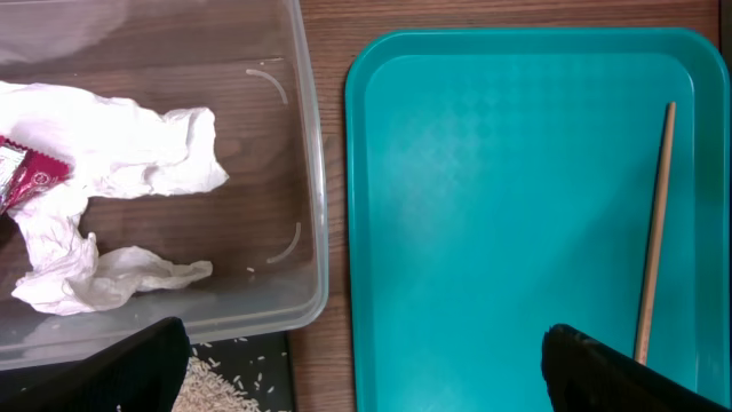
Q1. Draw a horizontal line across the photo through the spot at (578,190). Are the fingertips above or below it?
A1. below

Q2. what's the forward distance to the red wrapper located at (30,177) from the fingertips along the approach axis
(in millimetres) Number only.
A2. 141

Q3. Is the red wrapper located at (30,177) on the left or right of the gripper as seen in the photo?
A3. left

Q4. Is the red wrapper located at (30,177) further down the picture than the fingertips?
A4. no

